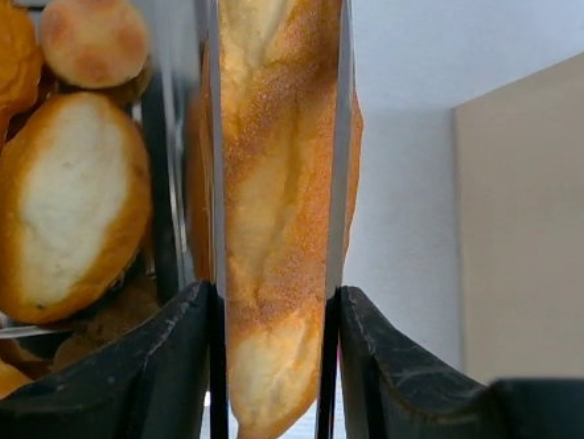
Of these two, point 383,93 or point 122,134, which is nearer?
point 122,134

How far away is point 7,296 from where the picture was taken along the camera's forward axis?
30.7cm

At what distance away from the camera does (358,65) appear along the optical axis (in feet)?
1.34

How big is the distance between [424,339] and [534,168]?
0.514 ft

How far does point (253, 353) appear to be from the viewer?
0.14 m

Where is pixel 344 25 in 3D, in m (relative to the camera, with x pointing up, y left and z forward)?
(0.067, -0.018, 0.181)

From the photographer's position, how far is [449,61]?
16.79 inches

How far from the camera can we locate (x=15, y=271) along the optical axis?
29.9 cm

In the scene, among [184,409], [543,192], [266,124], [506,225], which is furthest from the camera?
[506,225]

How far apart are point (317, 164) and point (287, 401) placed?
0.269ft

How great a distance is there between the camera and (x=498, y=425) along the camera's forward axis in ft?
0.12

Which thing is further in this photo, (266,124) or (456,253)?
(456,253)

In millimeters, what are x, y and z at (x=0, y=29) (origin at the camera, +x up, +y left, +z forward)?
(115, 177, 318)

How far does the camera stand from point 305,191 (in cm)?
18.3

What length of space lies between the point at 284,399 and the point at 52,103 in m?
0.26

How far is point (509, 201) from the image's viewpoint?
358mm

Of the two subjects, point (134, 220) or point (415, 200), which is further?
point (415, 200)

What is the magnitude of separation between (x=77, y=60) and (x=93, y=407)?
0.32 metres

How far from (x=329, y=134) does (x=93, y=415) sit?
14.0 centimetres

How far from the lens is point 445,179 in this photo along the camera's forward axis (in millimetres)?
420

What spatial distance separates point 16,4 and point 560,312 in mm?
390

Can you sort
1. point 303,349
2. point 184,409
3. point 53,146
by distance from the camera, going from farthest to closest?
1. point 53,146
2. point 303,349
3. point 184,409

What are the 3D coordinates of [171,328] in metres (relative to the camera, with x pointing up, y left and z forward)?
(-0.022, 0.025, 0.106)
